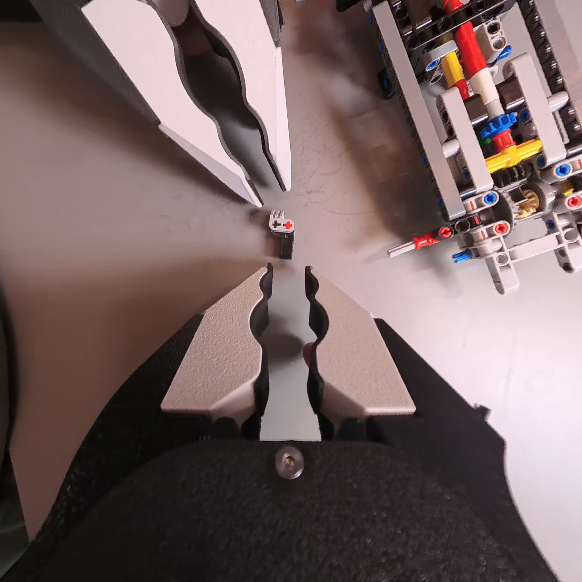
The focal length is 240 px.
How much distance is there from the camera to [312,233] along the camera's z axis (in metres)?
0.17

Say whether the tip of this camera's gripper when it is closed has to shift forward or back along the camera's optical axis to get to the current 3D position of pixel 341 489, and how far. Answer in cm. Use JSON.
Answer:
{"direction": "back", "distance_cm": 10.7}

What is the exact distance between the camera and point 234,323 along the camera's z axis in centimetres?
9.0

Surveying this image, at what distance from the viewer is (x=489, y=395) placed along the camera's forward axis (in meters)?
0.15

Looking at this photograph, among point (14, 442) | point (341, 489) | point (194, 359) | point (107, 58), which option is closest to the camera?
point (341, 489)

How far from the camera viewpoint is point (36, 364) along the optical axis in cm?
16.4

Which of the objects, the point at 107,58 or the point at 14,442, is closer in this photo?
the point at 107,58

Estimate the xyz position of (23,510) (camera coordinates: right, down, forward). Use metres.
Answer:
(-0.172, 0.141, 0.157)

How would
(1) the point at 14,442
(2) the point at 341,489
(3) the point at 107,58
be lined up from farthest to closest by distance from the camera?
(1) the point at 14,442 → (3) the point at 107,58 → (2) the point at 341,489

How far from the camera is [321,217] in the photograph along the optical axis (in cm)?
16.6

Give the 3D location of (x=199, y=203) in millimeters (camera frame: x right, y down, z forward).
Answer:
(-63, -60, 169)

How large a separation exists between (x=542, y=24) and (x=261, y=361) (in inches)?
7.74

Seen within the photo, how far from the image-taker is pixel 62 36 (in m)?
0.10

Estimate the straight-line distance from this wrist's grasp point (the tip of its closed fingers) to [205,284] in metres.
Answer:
0.06

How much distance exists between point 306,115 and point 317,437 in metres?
0.22

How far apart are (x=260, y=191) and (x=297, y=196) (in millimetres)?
25

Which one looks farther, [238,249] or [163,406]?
[238,249]

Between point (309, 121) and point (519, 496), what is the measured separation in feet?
0.91

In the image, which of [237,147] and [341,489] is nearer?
[341,489]

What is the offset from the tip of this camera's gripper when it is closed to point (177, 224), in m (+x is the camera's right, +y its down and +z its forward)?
(-0.078, -0.031, 0.016)

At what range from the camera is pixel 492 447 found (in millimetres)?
152

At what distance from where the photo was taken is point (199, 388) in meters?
0.07

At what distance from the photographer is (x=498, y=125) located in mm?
118

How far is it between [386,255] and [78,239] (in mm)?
211

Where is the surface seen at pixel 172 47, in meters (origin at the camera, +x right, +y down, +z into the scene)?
(-0.050, -0.104, 0.104)

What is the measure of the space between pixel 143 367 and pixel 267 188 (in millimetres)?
136

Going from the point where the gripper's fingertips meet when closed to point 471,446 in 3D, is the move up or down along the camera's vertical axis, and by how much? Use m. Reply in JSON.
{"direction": "down", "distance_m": 0.050}
